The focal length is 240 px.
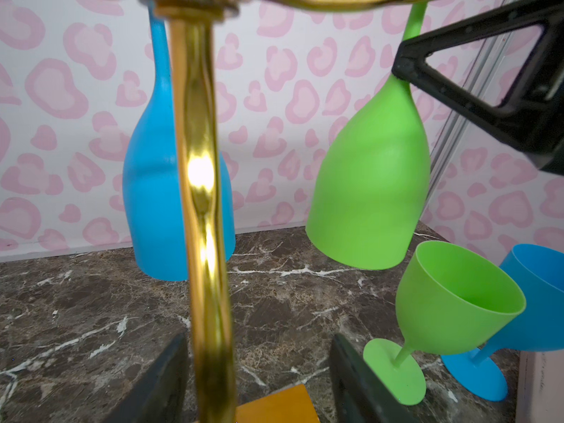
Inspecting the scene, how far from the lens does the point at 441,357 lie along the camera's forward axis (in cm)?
35.0

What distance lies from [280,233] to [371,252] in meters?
0.348

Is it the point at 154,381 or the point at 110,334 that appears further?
the point at 110,334

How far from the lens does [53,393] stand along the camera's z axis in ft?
0.749

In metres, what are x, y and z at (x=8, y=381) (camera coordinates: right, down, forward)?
(-0.299, 0.174, 0.227)

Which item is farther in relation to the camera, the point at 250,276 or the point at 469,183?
the point at 469,183

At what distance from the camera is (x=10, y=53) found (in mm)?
267

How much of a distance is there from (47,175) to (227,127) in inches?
11.81

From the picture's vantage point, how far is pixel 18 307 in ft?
0.947

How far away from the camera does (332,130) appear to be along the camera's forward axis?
1.684ft

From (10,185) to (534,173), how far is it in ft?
3.097

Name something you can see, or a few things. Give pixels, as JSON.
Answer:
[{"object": "blue wine glass", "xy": [149, 190]}, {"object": "wine glass rack", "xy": [200, 190]}]

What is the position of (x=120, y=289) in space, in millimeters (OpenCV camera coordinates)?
(-250, 112, 341)

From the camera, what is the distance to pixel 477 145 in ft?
1.980

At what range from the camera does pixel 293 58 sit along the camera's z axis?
414 millimetres

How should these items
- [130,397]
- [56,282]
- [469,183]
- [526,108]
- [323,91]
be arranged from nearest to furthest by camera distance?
[130,397], [526,108], [56,282], [323,91], [469,183]

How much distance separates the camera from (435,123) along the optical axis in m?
0.615

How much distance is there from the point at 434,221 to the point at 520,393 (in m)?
0.437
